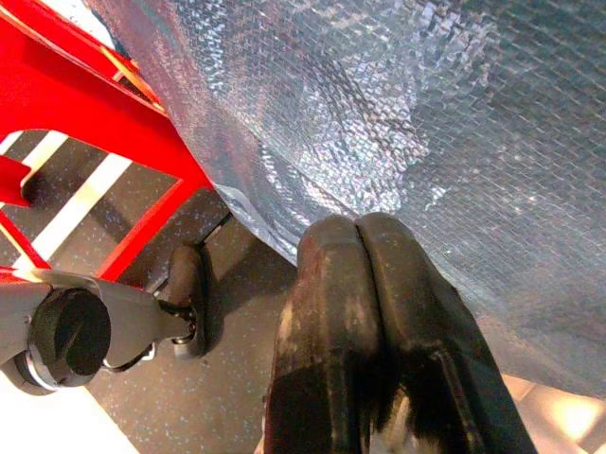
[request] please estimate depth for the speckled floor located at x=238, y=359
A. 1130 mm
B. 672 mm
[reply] B
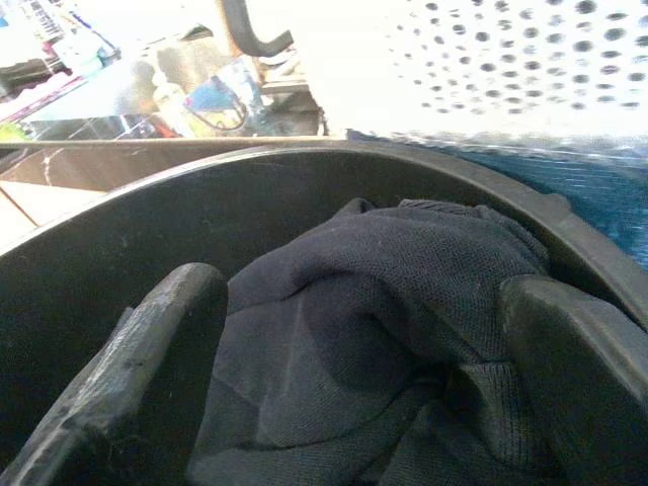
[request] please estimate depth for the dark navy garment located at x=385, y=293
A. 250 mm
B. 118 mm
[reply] B
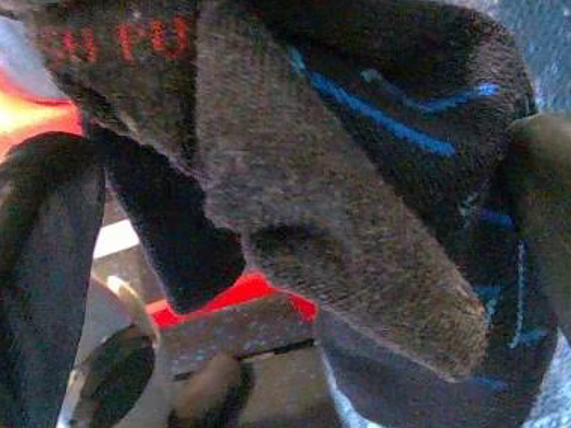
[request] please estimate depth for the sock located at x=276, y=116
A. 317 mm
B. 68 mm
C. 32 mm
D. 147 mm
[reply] B
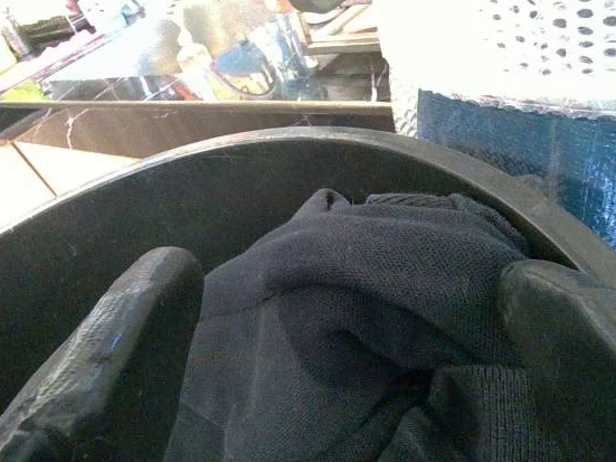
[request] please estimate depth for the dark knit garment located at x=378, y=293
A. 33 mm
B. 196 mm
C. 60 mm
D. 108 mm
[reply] D
